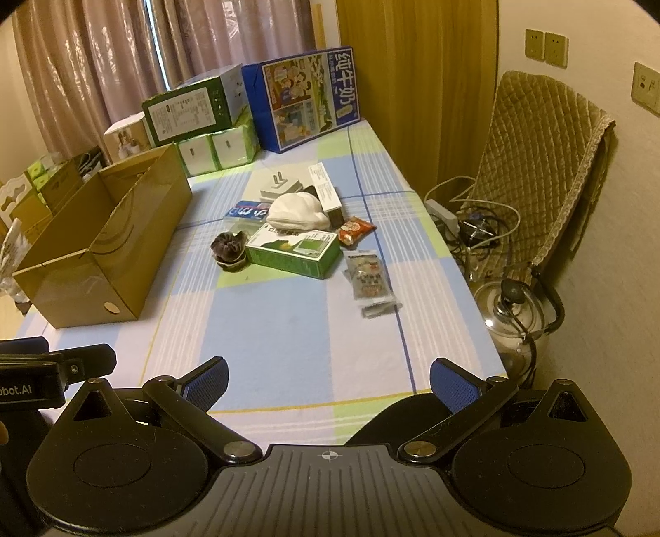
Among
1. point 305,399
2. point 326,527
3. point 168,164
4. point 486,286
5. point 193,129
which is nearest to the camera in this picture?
point 326,527

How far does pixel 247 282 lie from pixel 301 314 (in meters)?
0.10

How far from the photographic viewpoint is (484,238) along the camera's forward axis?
855 mm

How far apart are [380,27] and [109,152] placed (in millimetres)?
803

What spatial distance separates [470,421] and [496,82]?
110.5cm

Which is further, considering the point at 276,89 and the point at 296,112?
the point at 296,112

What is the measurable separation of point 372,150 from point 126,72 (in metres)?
1.59

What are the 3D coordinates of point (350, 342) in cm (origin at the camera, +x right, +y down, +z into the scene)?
(2.2, 5.8, 31.6)

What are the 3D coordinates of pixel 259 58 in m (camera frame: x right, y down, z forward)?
(-0.366, -1.180, 1.261)

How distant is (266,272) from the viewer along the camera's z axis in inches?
16.03

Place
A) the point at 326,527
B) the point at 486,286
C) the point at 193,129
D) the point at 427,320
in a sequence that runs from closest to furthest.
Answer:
the point at 326,527
the point at 427,320
the point at 486,286
the point at 193,129

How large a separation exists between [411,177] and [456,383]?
1.00m

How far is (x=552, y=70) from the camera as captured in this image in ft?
1.58

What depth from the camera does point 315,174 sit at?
18.92 inches

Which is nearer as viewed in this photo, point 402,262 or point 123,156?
point 402,262

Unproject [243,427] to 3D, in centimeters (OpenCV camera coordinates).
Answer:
(-8.1, 13.4, 26.2)

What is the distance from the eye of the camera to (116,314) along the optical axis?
35.7 centimetres

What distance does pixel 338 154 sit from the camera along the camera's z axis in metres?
0.64

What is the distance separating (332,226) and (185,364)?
0.900 ft

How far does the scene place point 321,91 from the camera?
651mm

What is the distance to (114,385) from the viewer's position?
29.9 cm

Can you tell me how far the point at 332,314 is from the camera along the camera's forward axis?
0.34 meters

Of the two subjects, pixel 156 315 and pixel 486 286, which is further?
pixel 486 286
